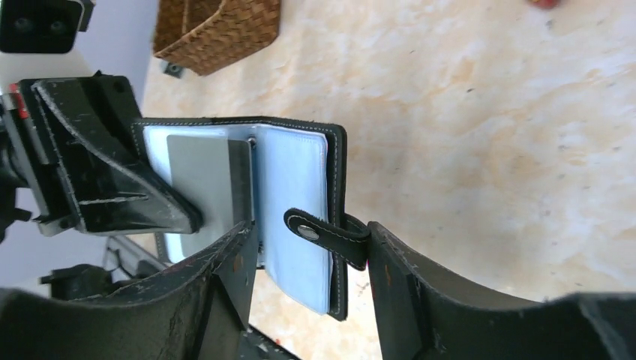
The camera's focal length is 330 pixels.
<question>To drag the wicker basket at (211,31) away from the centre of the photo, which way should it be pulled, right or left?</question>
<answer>Left.</answer>
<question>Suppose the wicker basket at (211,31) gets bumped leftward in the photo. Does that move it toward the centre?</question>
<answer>No.</answer>
